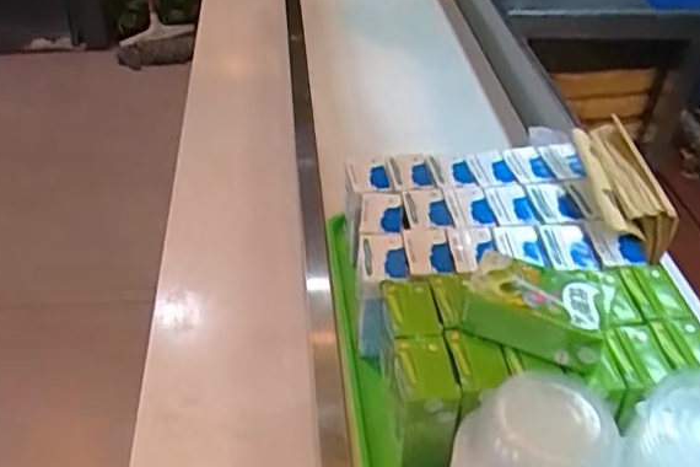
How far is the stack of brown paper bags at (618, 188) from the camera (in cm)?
70.6
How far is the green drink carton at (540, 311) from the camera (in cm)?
58.7
